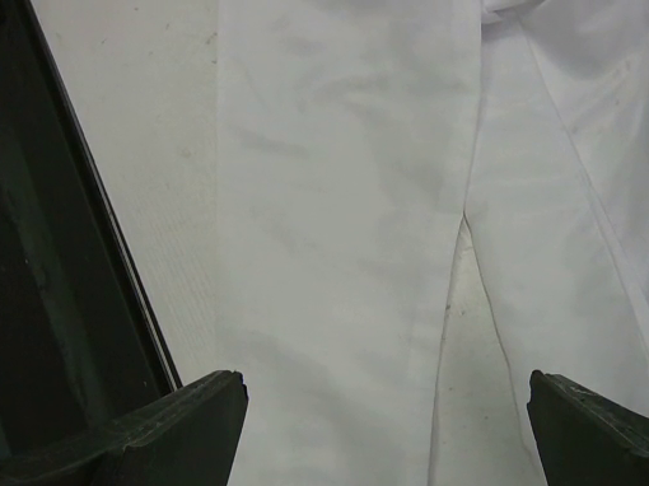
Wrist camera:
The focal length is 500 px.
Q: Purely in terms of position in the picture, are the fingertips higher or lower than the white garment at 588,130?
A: The fingertips are lower in the picture.
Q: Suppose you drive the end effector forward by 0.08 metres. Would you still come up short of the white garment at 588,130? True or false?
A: true
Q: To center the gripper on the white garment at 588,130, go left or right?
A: Should be right.
